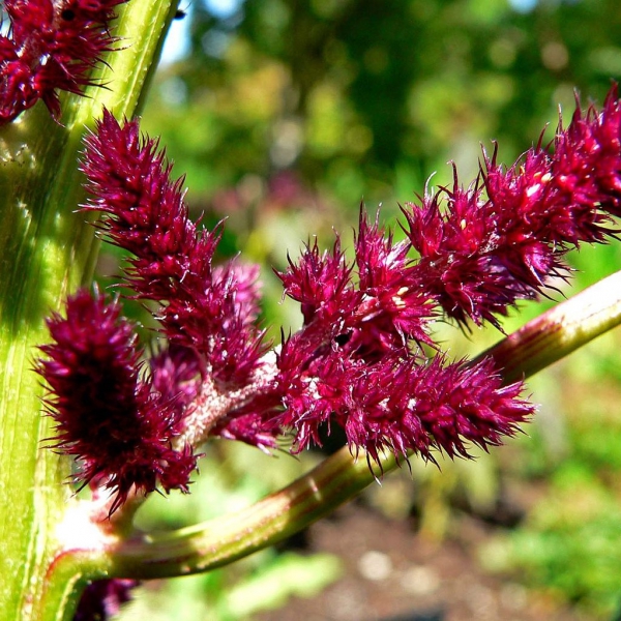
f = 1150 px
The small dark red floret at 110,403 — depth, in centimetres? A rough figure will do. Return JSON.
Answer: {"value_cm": 15}
